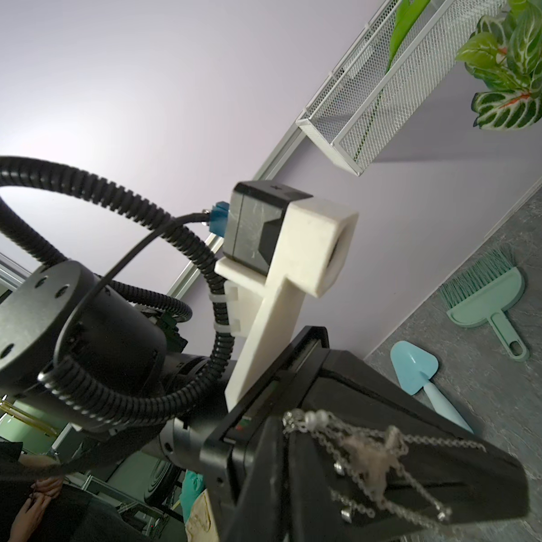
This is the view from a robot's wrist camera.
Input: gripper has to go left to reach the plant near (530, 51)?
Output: No.
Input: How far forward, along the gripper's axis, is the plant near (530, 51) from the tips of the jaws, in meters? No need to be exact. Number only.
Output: 0.25
